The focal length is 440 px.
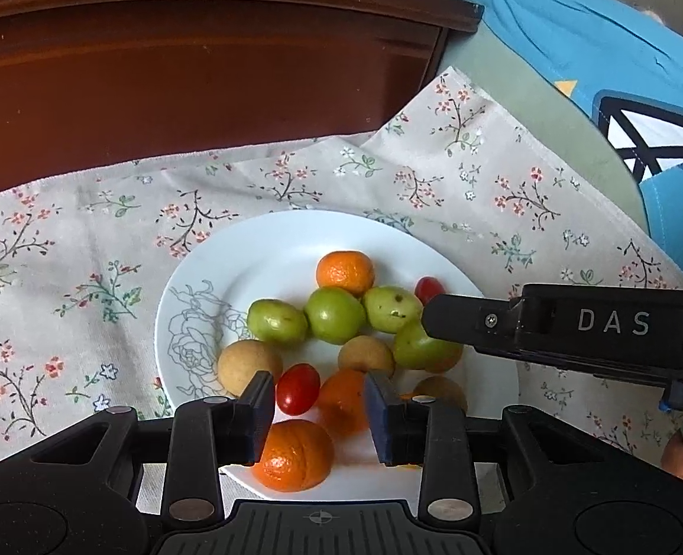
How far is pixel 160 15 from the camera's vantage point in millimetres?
221

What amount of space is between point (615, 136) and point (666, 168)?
1.81 inches

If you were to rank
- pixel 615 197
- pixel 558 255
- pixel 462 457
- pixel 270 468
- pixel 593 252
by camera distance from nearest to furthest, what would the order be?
pixel 462 457 → pixel 270 468 → pixel 615 197 → pixel 593 252 → pixel 558 255

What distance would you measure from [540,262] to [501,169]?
0.272 feet

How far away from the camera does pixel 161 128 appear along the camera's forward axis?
28.6 centimetres

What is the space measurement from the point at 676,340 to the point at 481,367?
17.5 cm

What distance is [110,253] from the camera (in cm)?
24.4

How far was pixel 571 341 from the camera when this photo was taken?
0.102m

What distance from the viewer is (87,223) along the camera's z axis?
0.247 meters

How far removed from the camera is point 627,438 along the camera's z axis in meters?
0.244

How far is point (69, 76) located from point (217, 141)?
131 millimetres

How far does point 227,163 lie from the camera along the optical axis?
0.332 m

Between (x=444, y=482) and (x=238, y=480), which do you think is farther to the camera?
(x=238, y=480)

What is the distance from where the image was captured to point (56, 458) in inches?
2.80

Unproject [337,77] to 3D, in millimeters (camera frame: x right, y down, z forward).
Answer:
(-2, -163, 334)

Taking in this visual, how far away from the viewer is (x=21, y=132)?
0.222 meters

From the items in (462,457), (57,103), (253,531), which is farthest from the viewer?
(57,103)

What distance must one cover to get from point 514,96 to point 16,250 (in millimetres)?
395

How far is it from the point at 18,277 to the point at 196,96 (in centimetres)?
17.3

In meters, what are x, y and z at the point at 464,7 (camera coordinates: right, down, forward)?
(0.109, -0.233, 0.321)

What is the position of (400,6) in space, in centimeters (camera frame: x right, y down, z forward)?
(4.7, -20.7, 29.1)

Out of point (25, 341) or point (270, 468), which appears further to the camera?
point (25, 341)

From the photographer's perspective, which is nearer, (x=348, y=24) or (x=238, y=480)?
(x=238, y=480)
